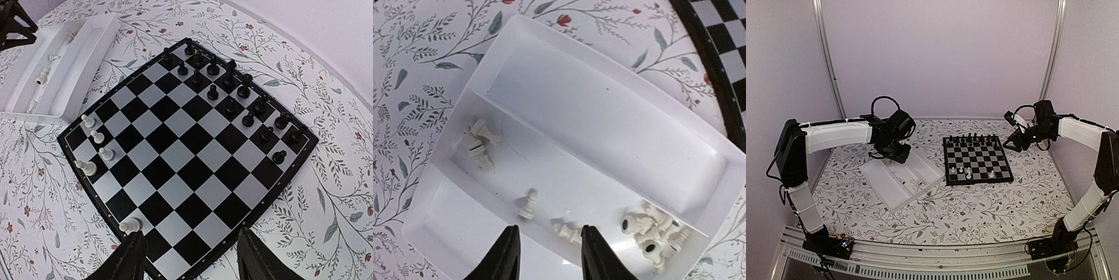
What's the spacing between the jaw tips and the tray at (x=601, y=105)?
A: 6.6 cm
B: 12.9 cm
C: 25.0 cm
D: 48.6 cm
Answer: B
